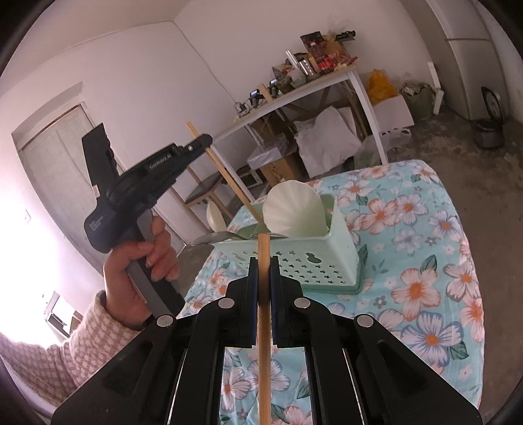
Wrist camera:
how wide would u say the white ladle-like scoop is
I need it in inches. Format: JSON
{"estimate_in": 2.4}
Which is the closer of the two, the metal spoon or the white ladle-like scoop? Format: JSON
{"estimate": "white ladle-like scoop"}
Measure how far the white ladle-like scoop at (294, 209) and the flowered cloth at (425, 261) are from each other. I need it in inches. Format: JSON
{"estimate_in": 7.7}
